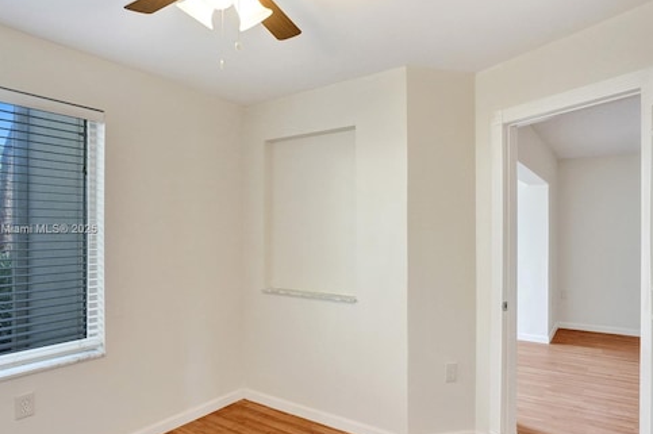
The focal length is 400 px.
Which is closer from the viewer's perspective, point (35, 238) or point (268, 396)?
point (35, 238)

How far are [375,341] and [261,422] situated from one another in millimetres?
1097

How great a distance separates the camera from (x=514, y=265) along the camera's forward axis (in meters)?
2.47

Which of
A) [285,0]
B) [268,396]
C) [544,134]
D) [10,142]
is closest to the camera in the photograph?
[285,0]

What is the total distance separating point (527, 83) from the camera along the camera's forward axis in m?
2.30

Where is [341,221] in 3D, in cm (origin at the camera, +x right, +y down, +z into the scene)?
(12, 3, 296)

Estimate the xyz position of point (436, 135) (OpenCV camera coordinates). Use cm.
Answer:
(72, -53, 256)

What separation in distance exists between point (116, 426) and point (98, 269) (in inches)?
39.4

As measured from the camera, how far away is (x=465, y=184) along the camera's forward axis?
256 centimetres

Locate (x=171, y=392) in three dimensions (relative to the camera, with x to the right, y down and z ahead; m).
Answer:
(-1.09, 1.25, 2.87)

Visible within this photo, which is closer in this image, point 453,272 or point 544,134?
point 453,272

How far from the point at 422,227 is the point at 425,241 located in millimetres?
90

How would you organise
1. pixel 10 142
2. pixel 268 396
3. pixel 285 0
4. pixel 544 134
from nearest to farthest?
pixel 285 0 < pixel 10 142 < pixel 268 396 < pixel 544 134

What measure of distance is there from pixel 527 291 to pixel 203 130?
4.66 m

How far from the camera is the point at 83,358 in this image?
2427mm

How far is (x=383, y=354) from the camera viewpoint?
260 centimetres

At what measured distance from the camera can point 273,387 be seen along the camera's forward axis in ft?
10.5

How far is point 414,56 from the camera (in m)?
2.38

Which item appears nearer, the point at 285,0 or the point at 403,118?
the point at 285,0

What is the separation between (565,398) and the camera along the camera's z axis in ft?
10.5

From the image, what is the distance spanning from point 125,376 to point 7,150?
148 cm

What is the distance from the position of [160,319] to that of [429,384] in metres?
1.88

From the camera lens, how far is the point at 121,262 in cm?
265
